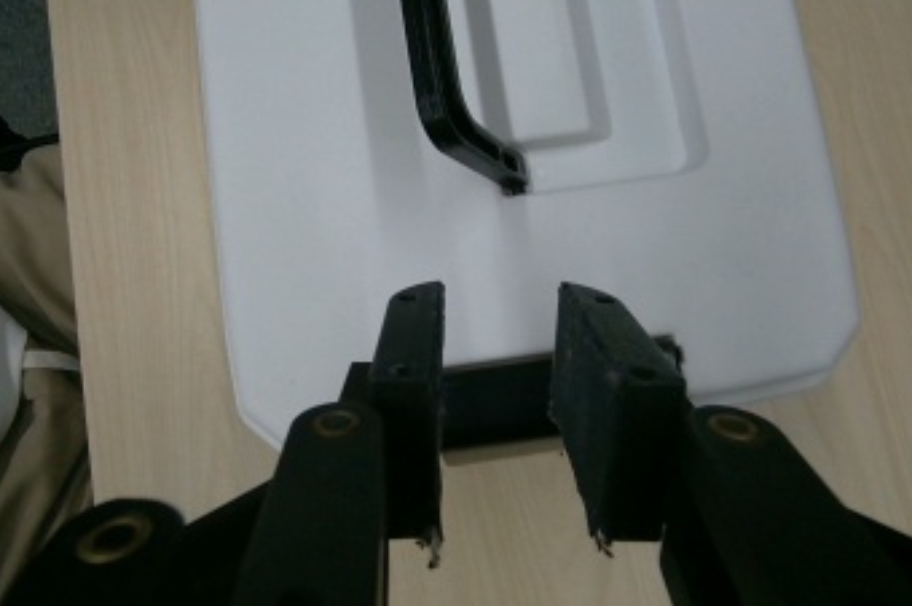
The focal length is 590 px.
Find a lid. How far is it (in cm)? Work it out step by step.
Pixel: (317, 167)
Opposite edges: (216, 208), (825, 149)
Apparent size = sqrt((825 - 216)^2 + (208 - 149)^2) = 612 px
Physical size: about 17.8 cm
Distance = focal length * physical size / apparent size = 590 * 17.8 / 612 = 17.2 cm
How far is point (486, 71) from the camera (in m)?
0.17
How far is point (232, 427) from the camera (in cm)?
30.5
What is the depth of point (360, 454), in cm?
6.5
